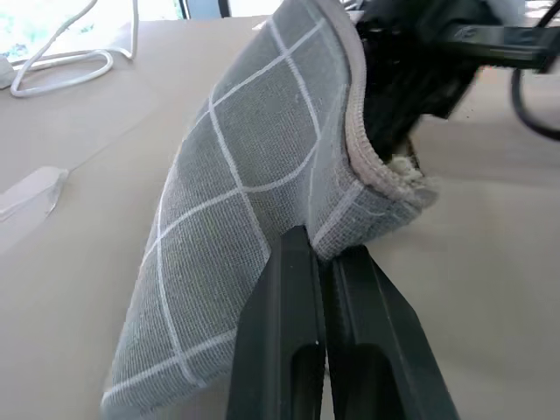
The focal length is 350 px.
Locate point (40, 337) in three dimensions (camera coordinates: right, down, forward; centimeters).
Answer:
(-9.6, 5.1, 13.6)

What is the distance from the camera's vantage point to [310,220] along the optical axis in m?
0.082

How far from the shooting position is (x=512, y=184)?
0.569 ft

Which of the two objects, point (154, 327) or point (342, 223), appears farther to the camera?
point (154, 327)

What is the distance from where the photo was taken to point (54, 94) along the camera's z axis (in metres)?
0.397

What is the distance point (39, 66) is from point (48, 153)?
11.09 inches

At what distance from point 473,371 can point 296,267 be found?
0.079 metres

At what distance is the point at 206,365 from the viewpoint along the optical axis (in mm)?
88

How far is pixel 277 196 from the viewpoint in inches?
4.24

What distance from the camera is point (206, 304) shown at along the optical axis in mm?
94

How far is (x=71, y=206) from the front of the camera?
0.211m

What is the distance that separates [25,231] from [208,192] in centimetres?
14.9

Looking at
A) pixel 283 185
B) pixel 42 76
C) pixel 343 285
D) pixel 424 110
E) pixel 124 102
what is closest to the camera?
pixel 343 285

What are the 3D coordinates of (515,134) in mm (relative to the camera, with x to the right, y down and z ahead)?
(140, -46, 202)

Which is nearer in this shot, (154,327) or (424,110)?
(154,327)

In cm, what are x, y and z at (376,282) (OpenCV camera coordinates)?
(1.9, 1.4, 6.6)

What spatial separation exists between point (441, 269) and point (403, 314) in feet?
0.287

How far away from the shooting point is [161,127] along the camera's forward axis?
283 millimetres

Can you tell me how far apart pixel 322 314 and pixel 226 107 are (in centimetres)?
9.4

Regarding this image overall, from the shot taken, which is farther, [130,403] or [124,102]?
[124,102]

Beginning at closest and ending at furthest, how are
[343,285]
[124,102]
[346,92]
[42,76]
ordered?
[343,285] → [346,92] → [124,102] → [42,76]

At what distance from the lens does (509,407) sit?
0.097 m

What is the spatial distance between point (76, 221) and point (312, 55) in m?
0.165
